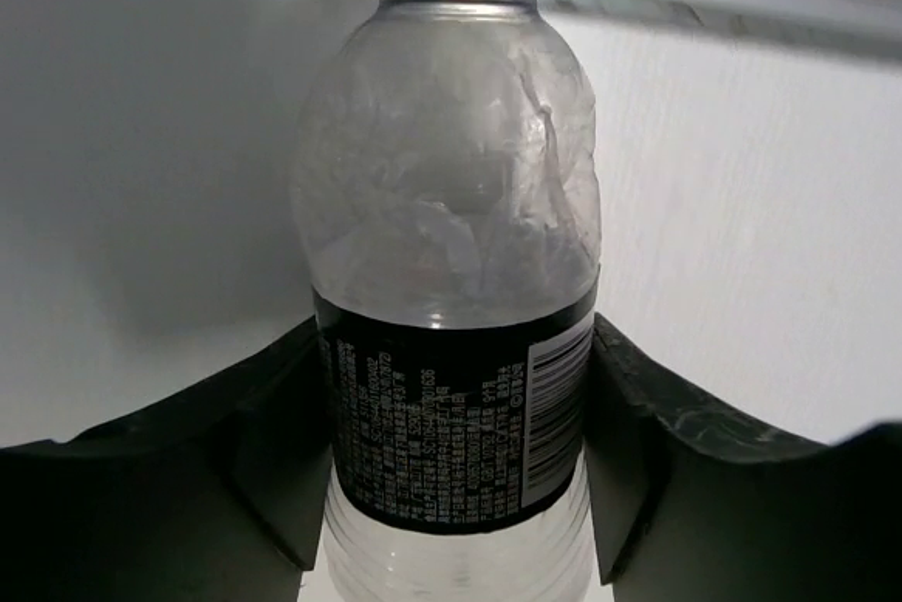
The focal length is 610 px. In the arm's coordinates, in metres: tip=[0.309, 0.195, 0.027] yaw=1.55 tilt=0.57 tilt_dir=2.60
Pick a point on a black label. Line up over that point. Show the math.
Black label: at (458, 420)
Going straight down, the gripper lands at: (461, 323)
Error right in the picture ≈ -0.014 m
Error up in the picture ≈ 0.011 m, ignoring height (the point only appears below the landing spot because of the viewpoint)
Picture right, in the arm's axes = (cos(yaw), sin(yaw)) = (cos(1.55), sin(1.55)) = (0.021, 1.000)
Picture up, in the arm's axes = (-sin(yaw), cos(yaw)) = (-1.000, 0.021)
Move = error right × picture right + error up × picture up = -0.014 × (0.021, 1.000) + 0.011 × (-1.000, 0.021) = (-0.011, -0.014) m
Goal = tip + move = (0.309, 0.195) + (-0.011, -0.014) = (0.298, 0.181) m
Distance to move = √((-0.011)² + (-0.014)²) = 0.018 m
Lined up already (within 0.02 m)? 0.018 < 0.02, so yes
